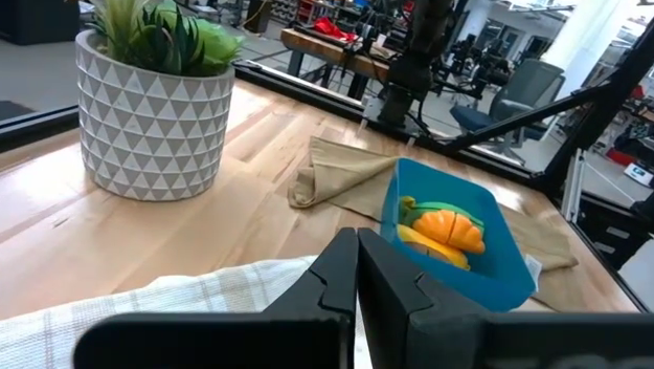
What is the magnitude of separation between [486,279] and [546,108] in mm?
531

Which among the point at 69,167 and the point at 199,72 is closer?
the point at 199,72

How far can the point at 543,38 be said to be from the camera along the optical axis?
12.672 ft

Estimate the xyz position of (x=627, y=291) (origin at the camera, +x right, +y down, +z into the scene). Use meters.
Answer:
(0.412, 0.147, 0.455)

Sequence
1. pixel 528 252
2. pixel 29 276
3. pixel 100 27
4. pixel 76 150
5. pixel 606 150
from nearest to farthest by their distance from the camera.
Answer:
pixel 29 276, pixel 100 27, pixel 76 150, pixel 528 252, pixel 606 150

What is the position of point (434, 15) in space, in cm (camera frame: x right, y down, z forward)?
(18.4, -28.9, 57.6)

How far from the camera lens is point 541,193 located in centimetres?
71.4

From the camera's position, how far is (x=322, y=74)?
238.3 cm

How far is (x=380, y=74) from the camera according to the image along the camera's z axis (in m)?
1.625

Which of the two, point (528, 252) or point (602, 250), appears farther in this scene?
point (602, 250)

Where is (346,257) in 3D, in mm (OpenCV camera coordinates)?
(5, 18, 83)

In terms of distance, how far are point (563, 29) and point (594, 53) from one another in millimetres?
433

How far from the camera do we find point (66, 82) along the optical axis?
2.369 metres

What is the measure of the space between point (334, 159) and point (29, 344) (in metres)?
0.406

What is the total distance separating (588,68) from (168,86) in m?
4.872

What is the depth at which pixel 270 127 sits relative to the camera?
0.560m

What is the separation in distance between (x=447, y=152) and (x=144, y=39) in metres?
0.611

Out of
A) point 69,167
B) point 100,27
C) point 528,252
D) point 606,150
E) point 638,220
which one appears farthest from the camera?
point 606,150

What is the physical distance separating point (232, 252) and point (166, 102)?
137mm

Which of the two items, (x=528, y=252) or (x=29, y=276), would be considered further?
(x=528, y=252)

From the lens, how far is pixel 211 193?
0.362 meters

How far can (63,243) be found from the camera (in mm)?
253

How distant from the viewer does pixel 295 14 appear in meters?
4.895
